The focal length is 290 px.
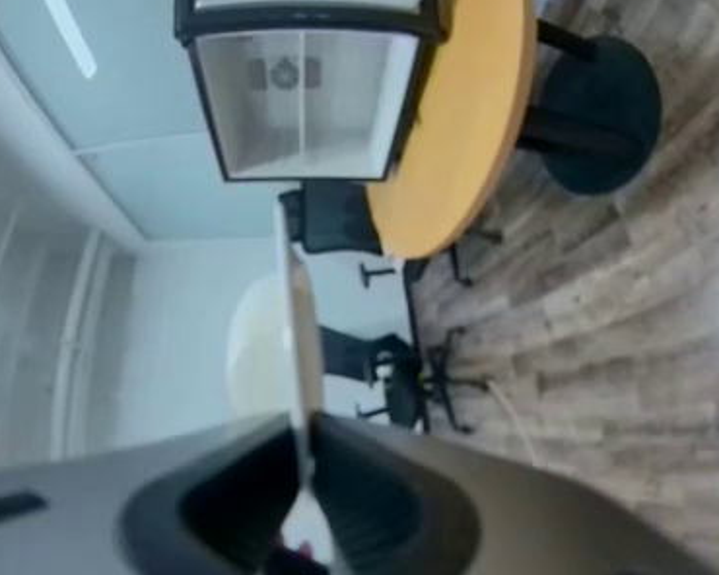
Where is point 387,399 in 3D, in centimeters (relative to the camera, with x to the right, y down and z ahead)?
(18.3, 67.9, 175.1)

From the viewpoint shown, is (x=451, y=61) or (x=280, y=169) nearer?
(x=451, y=61)

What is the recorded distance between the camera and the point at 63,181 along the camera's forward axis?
1232 millimetres

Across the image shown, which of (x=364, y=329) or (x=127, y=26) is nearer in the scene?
(x=127, y=26)

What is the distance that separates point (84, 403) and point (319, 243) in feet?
6.793

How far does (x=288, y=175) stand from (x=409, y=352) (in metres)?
1.347

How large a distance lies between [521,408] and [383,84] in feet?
4.420

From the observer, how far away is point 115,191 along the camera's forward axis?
1468 millimetres

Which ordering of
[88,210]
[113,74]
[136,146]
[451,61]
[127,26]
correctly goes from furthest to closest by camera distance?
[88,210], [136,146], [113,74], [127,26], [451,61]

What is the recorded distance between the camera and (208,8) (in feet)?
0.997

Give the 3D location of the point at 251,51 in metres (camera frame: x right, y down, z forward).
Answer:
(-0.239, -0.573, 0.550)

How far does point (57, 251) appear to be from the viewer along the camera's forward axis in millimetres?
1815

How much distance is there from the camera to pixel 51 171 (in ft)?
3.717

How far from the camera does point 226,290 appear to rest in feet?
7.126

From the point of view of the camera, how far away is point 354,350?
69.23 inches

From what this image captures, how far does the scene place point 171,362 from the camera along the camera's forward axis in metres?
1.921

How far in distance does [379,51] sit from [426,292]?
170.8cm

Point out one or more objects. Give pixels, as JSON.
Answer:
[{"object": "plate", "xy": [294, 307]}]
